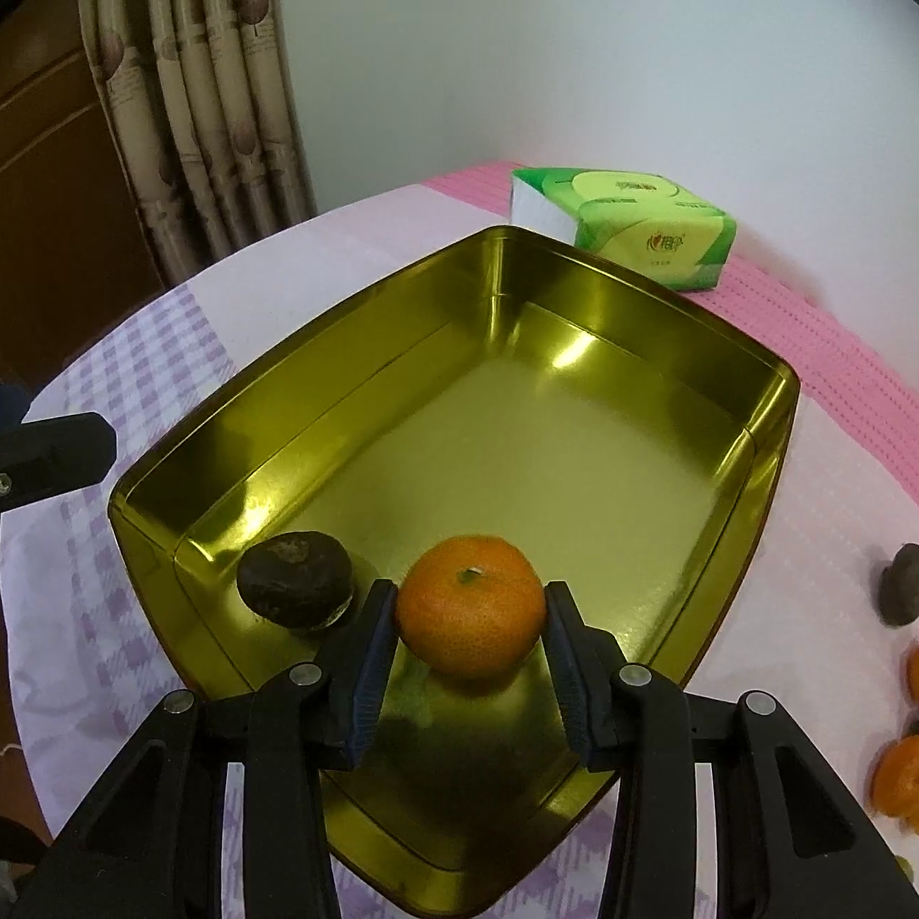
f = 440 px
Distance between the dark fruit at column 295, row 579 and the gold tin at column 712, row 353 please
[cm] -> 20.0
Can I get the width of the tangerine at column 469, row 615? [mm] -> 38
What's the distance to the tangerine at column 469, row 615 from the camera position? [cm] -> 10.0
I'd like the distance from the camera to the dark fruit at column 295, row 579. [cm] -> 12.5
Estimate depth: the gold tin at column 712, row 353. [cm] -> 17.9
